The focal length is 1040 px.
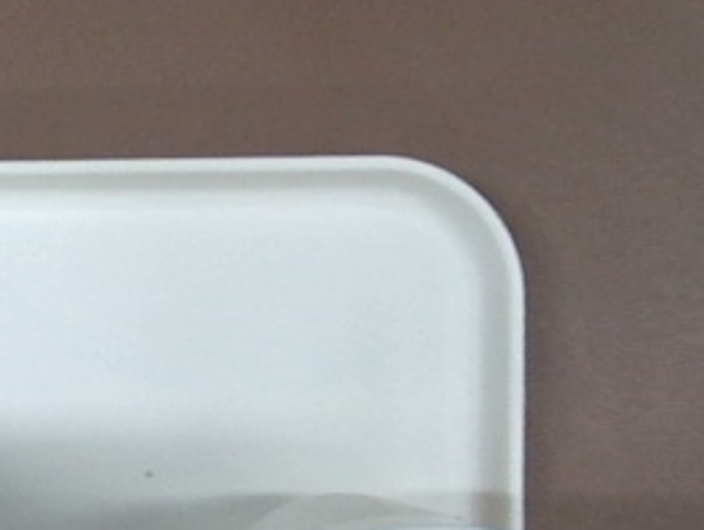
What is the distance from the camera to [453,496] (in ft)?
0.809

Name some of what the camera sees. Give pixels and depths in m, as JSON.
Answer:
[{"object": "tray", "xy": [52, 341], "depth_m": 0.255}]

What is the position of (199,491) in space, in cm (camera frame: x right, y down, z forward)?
(-3.8, 5.6, 24.8)

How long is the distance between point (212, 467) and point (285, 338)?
0.119 feet

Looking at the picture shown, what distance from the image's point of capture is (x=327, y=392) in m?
0.251

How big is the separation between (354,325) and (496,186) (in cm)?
4.9

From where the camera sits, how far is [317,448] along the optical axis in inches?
9.80

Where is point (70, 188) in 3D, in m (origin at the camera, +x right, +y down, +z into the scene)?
(-0.072, -0.019, 0.261)

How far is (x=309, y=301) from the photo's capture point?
255 mm

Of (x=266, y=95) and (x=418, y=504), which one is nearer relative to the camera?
(x=418, y=504)

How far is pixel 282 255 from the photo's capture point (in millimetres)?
257

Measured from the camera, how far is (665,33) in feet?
0.882

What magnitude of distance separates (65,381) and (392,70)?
11.3cm

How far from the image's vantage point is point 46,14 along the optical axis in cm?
27.1

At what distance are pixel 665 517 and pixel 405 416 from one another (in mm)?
66

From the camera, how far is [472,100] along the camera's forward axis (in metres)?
0.266

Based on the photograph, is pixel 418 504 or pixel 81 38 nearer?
pixel 418 504
